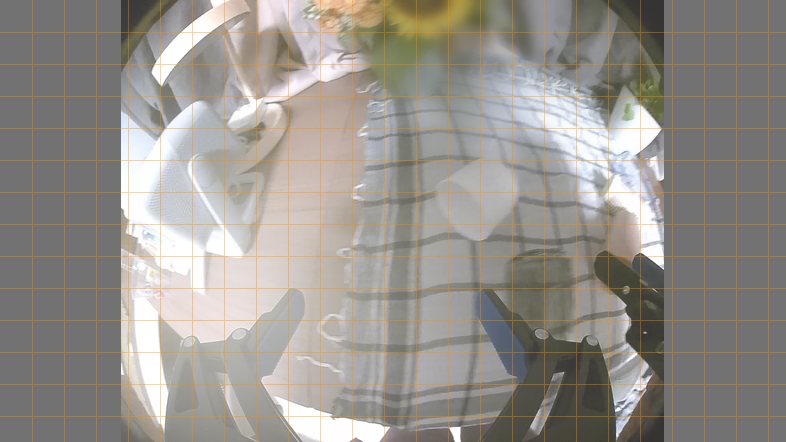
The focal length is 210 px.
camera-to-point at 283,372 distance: 18.4 cm.
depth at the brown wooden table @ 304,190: 27.1 cm.
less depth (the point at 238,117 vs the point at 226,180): The point at 226,180.
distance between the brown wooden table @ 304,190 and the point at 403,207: 14.2 cm.
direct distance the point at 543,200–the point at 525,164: 5.8 cm.
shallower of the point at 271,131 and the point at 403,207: The point at 403,207.
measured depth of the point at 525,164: 24.0 cm.
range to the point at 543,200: 21.9 cm.
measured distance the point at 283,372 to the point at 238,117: 45.1 cm.
